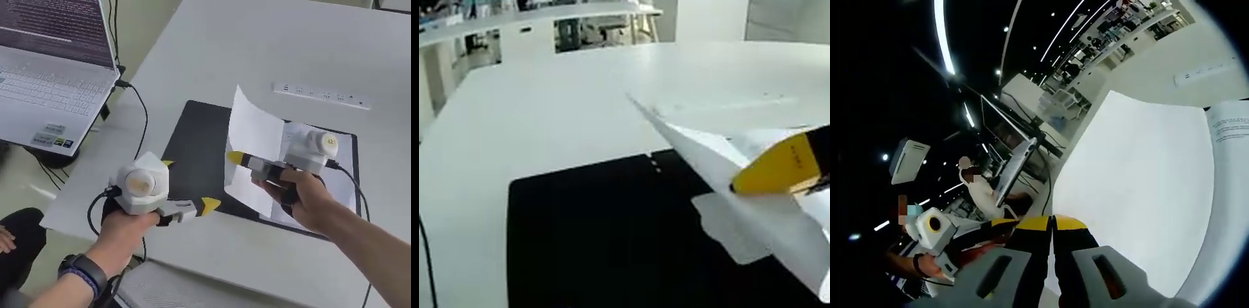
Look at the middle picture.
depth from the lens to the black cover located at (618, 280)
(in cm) It's about 26.2cm away.
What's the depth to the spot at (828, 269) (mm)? Around 138mm.
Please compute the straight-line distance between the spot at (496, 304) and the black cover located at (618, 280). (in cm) Roughly 11.1cm.
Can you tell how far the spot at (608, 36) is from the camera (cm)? That's 424.6cm.
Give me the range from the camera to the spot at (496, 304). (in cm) Approximately 24.9cm.
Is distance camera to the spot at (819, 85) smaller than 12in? No.
